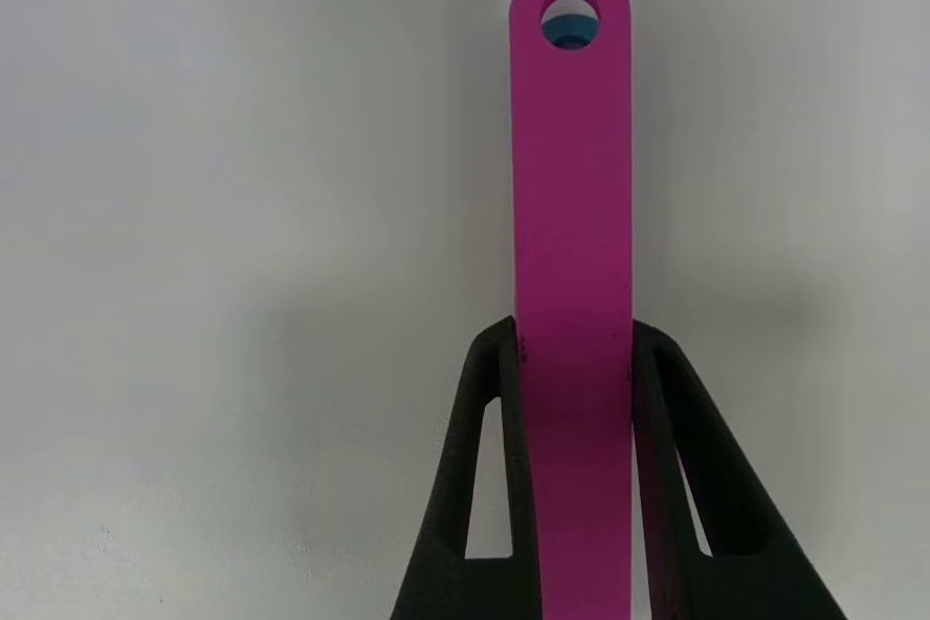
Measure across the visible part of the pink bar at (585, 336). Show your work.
Actual span ≈ 1.9 cm
Edge pixels: (517, 337), (633, 336)
Span in pixels = √((633 - 517)² + (337 - 336)²) = 116 px
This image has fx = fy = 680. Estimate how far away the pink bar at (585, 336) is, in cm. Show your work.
Distance from the camera = focal length · actual span / span in pixels = 680 · 1.9 / 116 = 11.1 cm
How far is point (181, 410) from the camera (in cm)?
13.2
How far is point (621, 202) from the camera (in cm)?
10.4
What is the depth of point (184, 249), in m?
0.13
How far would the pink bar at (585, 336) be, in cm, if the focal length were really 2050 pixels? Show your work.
Distance from the camera = focal length · actual span / span in pixels = 2050 · 1.9 / 116 = 33.6 cm
